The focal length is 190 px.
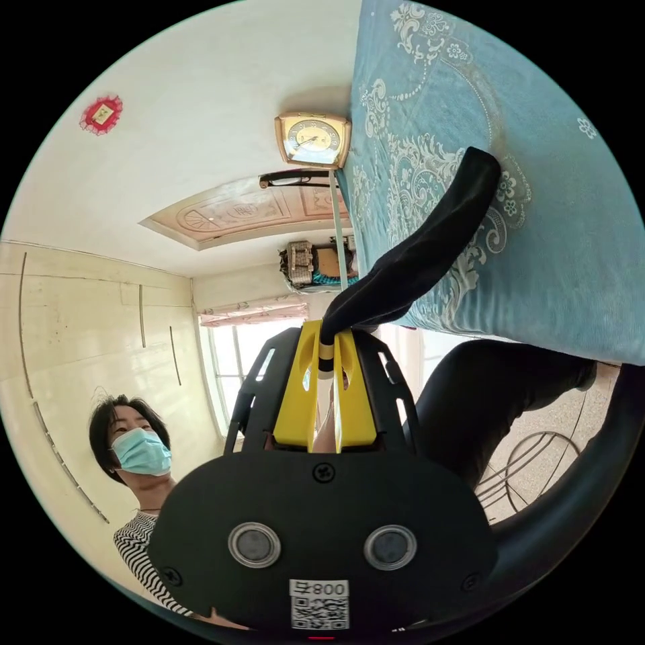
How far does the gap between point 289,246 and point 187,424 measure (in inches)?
141.60

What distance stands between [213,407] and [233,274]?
2.87 meters

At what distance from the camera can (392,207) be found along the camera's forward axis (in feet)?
1.48

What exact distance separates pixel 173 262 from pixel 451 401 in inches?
132.49

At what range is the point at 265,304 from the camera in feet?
10.38

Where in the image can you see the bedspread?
[551, 201]

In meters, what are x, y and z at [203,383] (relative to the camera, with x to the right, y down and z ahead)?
(-2.590, 1.214, 3.459)

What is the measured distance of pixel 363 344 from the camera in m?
0.10

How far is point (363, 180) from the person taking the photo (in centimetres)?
64.8

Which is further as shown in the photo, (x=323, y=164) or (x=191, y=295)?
(x=191, y=295)

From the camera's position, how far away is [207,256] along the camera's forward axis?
2370 mm

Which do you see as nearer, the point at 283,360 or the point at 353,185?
the point at 283,360

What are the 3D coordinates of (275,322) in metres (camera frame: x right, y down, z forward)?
(-0.915, -0.074, 3.479)

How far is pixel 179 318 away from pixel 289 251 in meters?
2.44

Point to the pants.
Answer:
(430, 242)

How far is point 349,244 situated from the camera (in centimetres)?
232.1

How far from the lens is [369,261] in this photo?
75.7 centimetres

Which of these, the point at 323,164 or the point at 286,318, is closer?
the point at 323,164

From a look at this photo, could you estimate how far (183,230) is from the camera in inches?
63.64
